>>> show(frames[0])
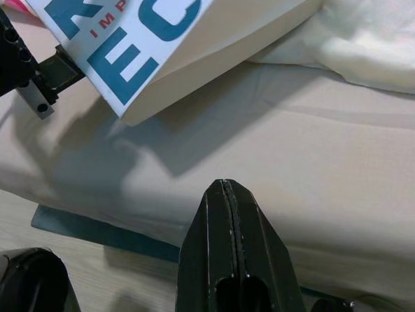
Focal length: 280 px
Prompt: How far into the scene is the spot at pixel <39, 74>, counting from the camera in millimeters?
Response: 156 millimeters.

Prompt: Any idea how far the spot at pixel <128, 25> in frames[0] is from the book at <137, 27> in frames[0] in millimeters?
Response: 6 millimeters.

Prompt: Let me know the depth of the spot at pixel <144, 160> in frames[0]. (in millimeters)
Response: 171 millimeters.

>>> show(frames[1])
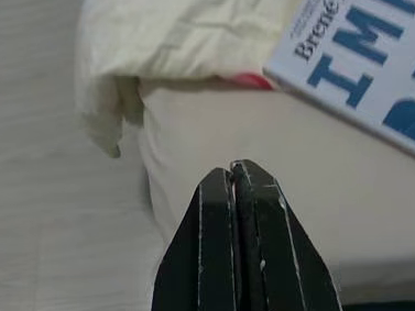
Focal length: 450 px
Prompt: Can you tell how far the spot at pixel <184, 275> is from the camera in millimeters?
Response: 73 millimeters.

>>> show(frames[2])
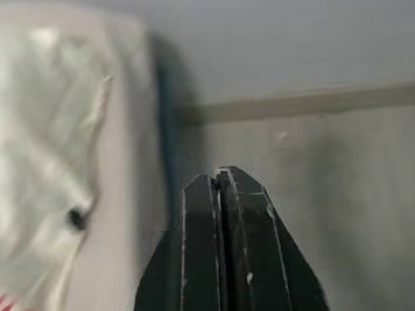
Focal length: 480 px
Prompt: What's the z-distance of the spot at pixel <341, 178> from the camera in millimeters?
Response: 882 millimeters.

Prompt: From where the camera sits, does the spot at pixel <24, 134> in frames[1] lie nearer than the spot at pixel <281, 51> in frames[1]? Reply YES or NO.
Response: NO.

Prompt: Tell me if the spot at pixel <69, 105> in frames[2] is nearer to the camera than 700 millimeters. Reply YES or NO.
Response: YES.

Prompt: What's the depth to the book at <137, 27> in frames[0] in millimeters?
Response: 134 millimeters.

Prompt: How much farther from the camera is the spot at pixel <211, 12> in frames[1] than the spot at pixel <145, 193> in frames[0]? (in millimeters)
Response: 181 millimeters.

